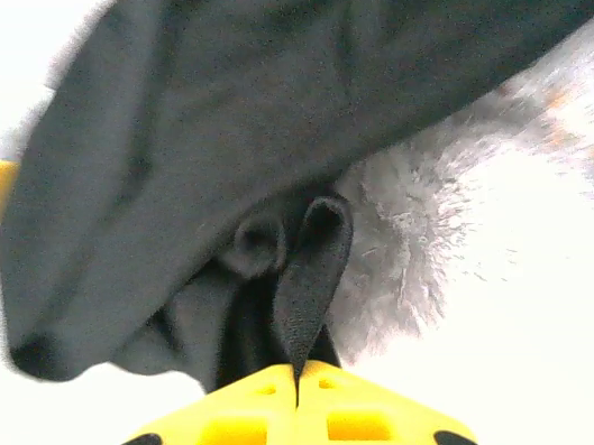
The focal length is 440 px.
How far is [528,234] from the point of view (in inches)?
5.15

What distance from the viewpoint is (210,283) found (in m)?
0.173

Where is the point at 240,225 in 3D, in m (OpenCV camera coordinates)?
(-0.021, 0.001, 0.160)

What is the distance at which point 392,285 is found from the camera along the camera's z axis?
0.153 m

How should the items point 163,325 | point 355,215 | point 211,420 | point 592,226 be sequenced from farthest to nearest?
1. point 163,325
2. point 355,215
3. point 592,226
4. point 211,420

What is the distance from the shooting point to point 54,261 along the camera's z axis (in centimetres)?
19.0

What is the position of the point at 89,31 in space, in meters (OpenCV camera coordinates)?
(-0.090, -0.082, 0.186)

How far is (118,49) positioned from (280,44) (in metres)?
0.069

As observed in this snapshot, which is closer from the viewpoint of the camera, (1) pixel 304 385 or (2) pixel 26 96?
(1) pixel 304 385

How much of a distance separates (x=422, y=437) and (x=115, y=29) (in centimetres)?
18.6

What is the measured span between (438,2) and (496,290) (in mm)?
92

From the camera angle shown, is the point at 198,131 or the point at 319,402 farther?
the point at 198,131

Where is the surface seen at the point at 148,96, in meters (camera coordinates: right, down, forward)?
(-0.059, -0.050, 0.172)

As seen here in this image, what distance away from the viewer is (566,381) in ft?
0.412

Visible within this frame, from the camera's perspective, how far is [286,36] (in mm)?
158

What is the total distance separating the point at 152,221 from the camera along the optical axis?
0.175m

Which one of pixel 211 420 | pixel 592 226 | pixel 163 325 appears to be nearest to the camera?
pixel 211 420

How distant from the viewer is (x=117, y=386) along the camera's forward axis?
0.231 meters

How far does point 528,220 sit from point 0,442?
355 mm

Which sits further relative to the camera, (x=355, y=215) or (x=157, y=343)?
(x=157, y=343)

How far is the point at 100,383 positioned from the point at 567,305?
227 millimetres

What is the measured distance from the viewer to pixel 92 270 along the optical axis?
0.188 meters

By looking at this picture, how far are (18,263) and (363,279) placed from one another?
0.152 metres
